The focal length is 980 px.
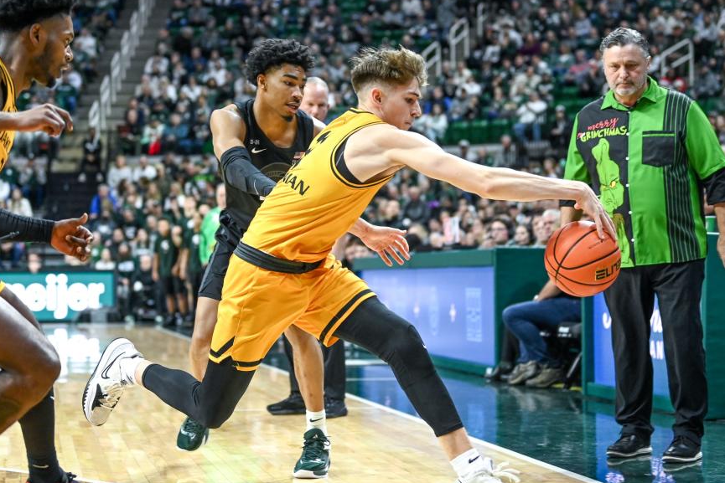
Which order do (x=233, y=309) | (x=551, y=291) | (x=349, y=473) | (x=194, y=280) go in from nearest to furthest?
1. (x=233, y=309)
2. (x=349, y=473)
3. (x=551, y=291)
4. (x=194, y=280)

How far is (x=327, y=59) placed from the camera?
22835mm

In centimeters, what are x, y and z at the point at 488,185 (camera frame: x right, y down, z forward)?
(43, -19, 339)

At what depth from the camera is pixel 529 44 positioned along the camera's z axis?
21324 mm

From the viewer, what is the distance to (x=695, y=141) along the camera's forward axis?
15.8 feet

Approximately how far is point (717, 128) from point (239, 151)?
12.6 m

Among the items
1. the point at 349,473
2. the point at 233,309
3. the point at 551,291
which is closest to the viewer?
the point at 233,309

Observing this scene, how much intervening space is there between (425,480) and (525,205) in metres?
9.61

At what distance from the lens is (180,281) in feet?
54.4

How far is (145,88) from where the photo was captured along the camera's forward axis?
2219 cm

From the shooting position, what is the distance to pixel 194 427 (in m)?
4.84

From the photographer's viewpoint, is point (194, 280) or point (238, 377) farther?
point (194, 280)

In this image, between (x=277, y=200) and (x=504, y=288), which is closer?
(x=277, y=200)

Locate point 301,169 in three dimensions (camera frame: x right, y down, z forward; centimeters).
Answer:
(-24, -28, 383)

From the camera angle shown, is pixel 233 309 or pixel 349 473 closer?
pixel 233 309

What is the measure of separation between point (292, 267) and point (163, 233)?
42.1ft

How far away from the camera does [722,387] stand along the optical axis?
6172mm

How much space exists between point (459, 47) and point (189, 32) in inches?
262

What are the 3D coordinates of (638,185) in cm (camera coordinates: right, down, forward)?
(137, -28, 490)

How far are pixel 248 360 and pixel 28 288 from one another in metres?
13.0

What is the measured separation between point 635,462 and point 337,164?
2.26m

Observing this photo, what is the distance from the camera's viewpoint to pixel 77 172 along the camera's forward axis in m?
20.7

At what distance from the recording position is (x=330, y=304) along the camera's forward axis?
403 centimetres
